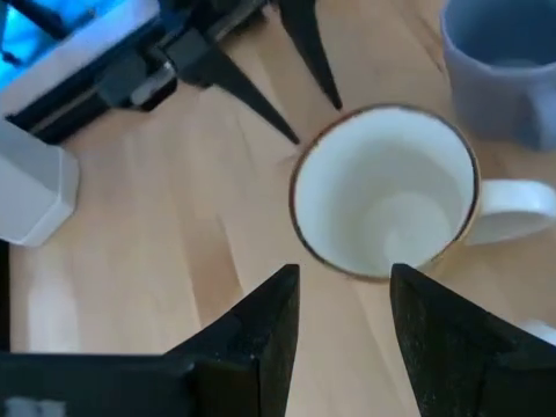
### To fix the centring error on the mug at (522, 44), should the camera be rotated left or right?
Right.

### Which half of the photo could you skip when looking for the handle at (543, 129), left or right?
Left.

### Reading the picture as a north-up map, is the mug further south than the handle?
No.

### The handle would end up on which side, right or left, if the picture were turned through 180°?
Left.

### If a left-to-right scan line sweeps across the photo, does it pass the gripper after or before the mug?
Before.

